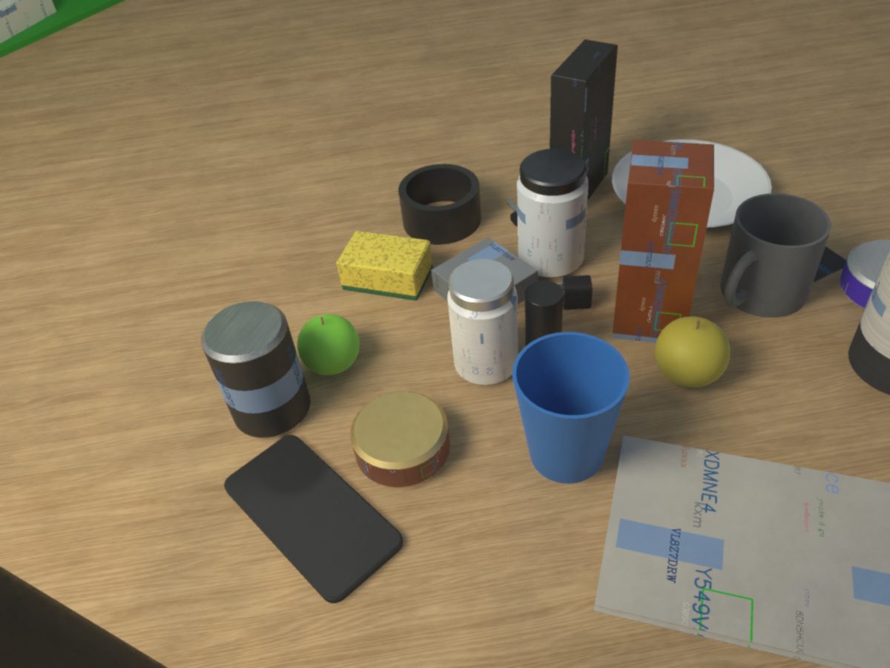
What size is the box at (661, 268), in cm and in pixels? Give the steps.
Physical size ≈ 19.4 cm
Opposite edges: (654, 342), (675, 141)
Apparent size = sqrt((675 - 654)^2 + (342 - 141)^2) = 202 px
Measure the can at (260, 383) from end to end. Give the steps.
Physical size ≈ 12.5 cm
Opposite edges: (234, 304), (278, 435)
Apparent size = sqrt((278 - 234)^2 + (435 - 304)^2) = 138 px
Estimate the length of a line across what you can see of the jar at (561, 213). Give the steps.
Physical size ≈ 6.9 cm
Opposite edges: (518, 213), (586, 213)
Apparent size = 586 - 518 = 68 px
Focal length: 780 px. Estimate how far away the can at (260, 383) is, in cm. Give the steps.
Depth = focal length * physical size / apparent size = 780 * 12.5 / 138 = 70.7 cm
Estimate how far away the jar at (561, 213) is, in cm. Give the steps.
Depth = focal length * physical size / apparent size = 780 * 6.9 / 68 = 79.1 cm
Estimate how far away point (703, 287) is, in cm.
81.9
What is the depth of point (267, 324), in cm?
66.9
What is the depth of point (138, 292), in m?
0.89
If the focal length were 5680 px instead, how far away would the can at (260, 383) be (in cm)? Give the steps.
Depth = focal length * physical size / apparent size = 5680 * 12.5 / 138 = 514.5 cm
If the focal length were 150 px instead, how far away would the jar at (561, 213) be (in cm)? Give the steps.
Depth = focal length * physical size / apparent size = 150 * 6.9 / 68 = 15.2 cm
